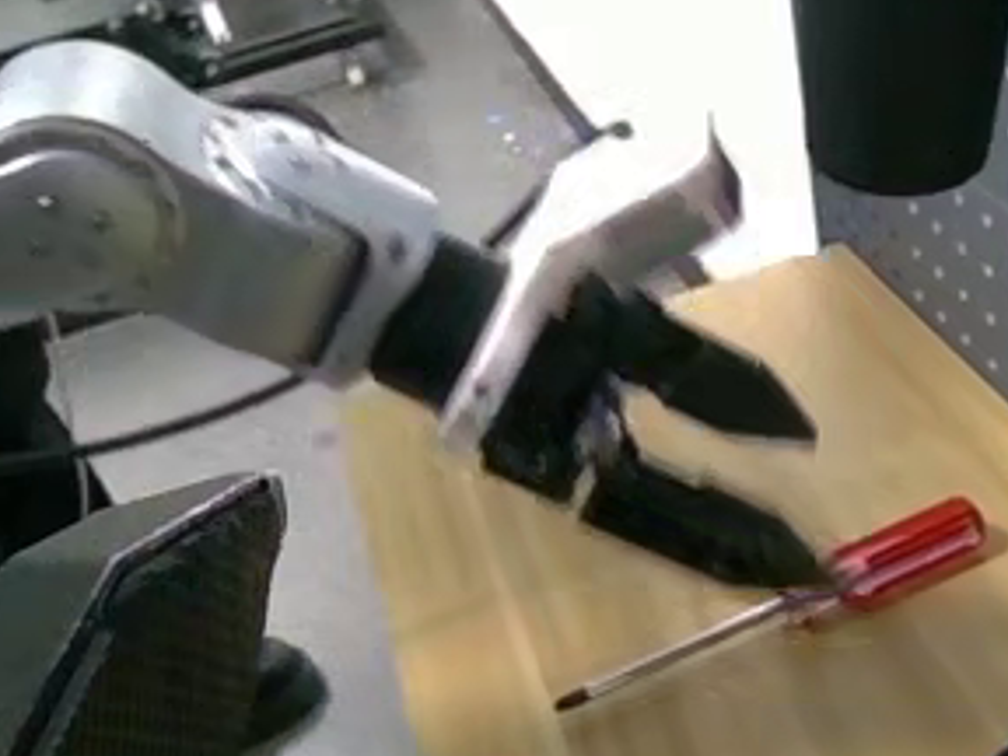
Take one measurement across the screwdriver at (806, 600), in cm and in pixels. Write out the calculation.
True size ≈ 17.9 cm
Endpoints: (557, 711), (983, 522)
Size in pixels = √((983 - 557)² + (711 - 522)²) = 466 px
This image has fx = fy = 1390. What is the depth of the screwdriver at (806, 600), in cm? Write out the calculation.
Depth = focal length · true size / size in pixels = 1390 · 17.9 / 466 = 53.4 cm
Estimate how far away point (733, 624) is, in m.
0.528
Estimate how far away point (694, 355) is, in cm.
40.9
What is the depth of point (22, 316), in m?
0.371
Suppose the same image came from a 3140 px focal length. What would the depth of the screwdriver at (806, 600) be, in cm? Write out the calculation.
Depth = focal length · true size / size in pixels = 3140 · 17.9 / 466 = 120.6 cm
